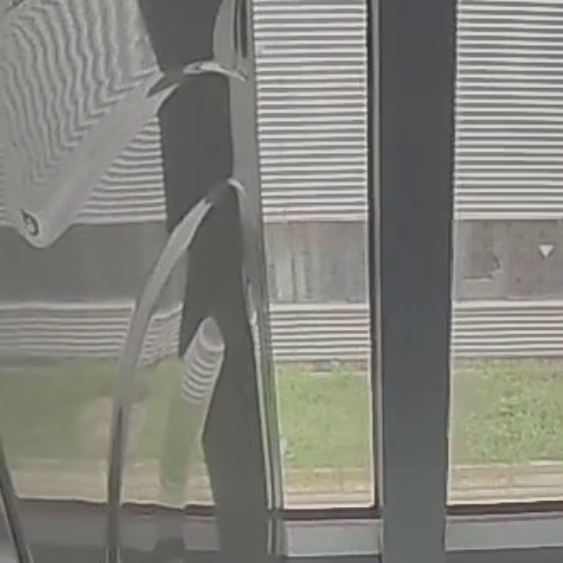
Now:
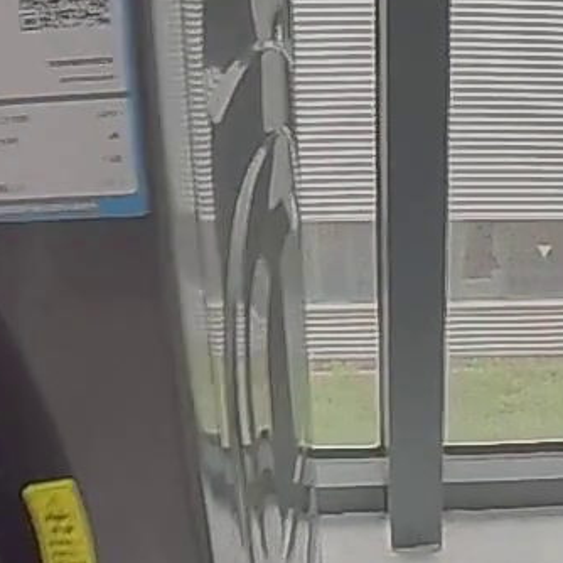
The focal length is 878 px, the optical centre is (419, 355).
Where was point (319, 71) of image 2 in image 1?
[304, 69]
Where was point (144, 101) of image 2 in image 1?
out of view
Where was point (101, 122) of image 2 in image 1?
out of view
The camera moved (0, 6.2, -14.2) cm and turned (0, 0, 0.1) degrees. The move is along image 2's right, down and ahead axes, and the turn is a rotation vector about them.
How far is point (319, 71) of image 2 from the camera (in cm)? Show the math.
Match in image 1: (304, 69)
Lens distortion: too large to triangulate
Depth ≈ 95.6 cm
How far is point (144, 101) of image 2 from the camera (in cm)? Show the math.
Match in image 1: out of view, so can't triangulate
Depth ≈ 24.2 cm
